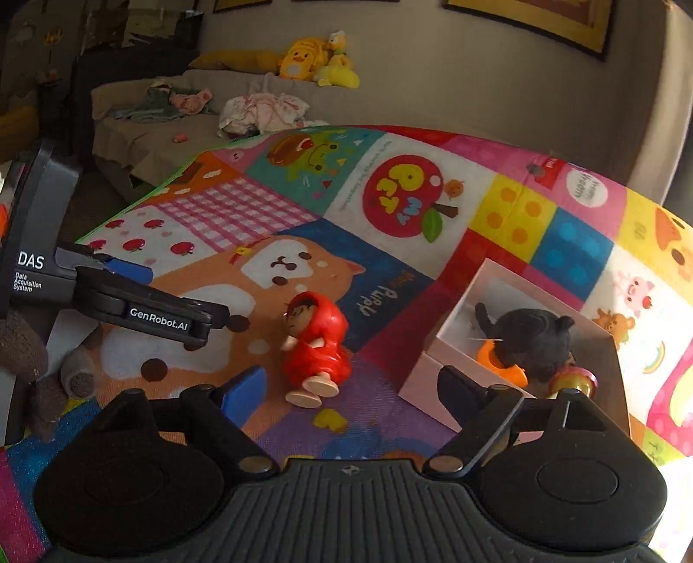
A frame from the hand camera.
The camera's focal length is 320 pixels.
Pixel (x=585, y=73) is how far from the camera? Measure in cm. Tell me briefly.
The distance from the camera to pixel (x=585, y=73) is 76.9 centimetres.
Pixel (x=598, y=424) is how far from the camera? Measure in cm. Tell me briefly.
The z-distance from the camera to pixel (x=598, y=424) is 6.1 centimetres.
Which is nearer in depth, pixel (x=382, y=281) or pixel (x=180, y=372)? Tell me briefly.
Between pixel (x=382, y=281) and pixel (x=180, y=372), the one that comes first in depth is pixel (x=180, y=372).
Quick one: depth of pixel (x=89, y=249)? Measure in cm. Tell me briefly.
The distance between the lens and pixel (x=89, y=249) is 21.0 centimetres.
